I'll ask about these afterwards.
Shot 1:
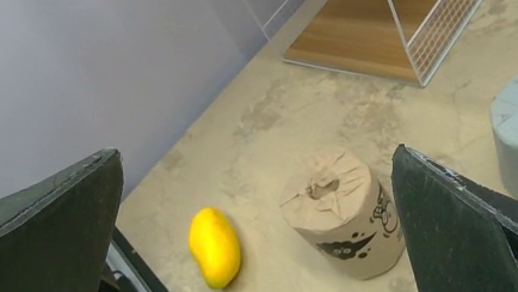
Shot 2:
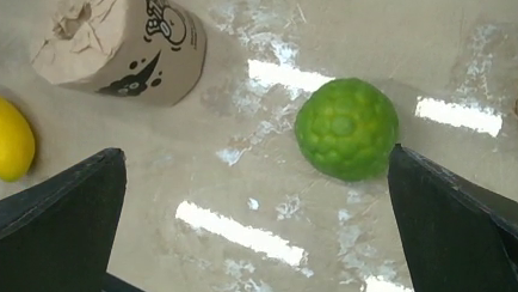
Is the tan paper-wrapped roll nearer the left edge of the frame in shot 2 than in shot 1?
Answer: Yes.
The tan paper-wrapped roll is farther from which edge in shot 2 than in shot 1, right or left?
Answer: Right.
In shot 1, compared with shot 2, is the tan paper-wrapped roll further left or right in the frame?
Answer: Right.
